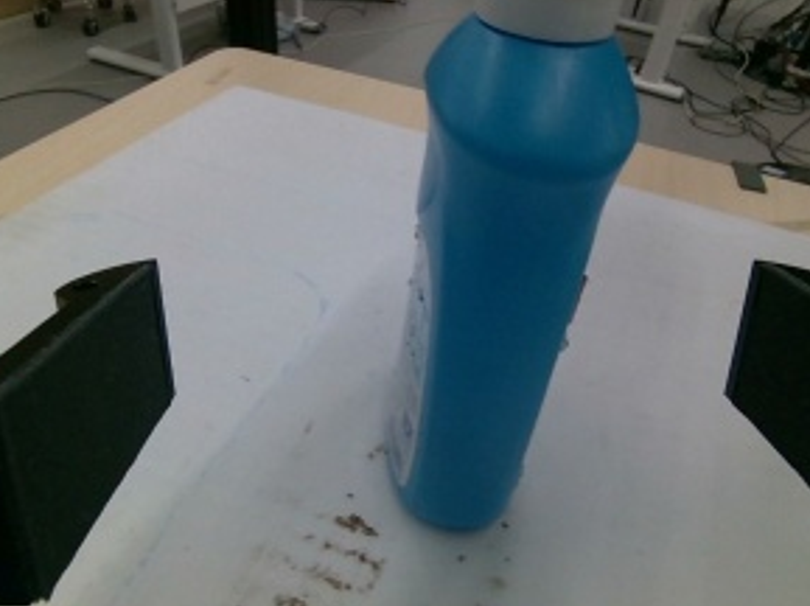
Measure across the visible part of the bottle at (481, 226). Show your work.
True size ≈ 4.5 cm
Opposite edges: (418, 220), (591, 239)
Size in pixels = √((591 − 418)² + (239 − 220)²) = 174 px
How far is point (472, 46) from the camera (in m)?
0.140
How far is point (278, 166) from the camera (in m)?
0.427
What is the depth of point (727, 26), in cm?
285.1
